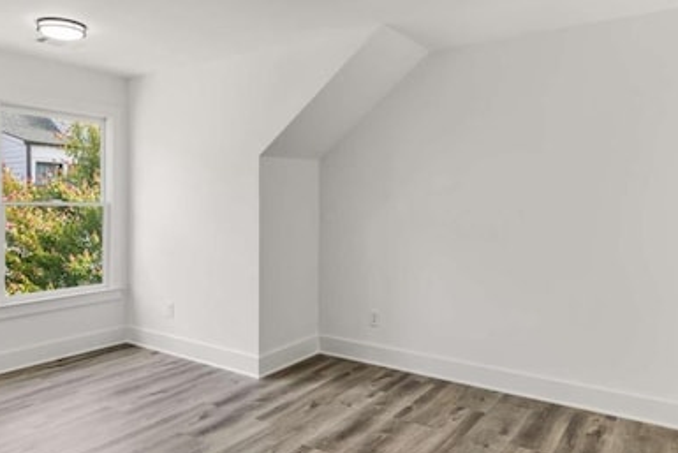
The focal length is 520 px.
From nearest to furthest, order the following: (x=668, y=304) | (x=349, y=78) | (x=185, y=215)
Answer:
1. (x=668, y=304)
2. (x=349, y=78)
3. (x=185, y=215)

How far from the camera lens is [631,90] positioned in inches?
124

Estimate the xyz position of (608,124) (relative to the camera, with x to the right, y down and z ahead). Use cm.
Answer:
(168, -64, 323)

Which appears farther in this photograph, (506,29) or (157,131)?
(157,131)

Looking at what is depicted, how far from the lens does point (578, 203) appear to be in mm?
3349

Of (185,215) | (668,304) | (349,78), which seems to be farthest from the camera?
(185,215)

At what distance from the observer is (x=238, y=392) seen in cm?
368

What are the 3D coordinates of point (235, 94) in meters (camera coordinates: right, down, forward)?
(-0.82, -1.04, 4.08)

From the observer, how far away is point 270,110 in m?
3.85

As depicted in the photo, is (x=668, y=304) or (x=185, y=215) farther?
(x=185, y=215)

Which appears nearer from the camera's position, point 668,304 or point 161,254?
point 668,304

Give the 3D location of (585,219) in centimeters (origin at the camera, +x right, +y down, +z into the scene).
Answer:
(157, -5, 333)

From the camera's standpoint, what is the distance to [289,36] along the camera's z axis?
3.57 metres

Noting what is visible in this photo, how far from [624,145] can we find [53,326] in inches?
175

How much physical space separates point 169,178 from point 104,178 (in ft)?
2.25

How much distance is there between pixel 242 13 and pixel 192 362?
274cm

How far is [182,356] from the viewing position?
14.6 ft

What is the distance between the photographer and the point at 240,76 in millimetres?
4055

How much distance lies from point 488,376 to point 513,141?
1648 millimetres

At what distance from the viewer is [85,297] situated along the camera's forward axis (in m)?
4.55

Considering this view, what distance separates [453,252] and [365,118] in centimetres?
128

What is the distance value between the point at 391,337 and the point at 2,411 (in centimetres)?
266

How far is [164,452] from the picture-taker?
2.82 metres
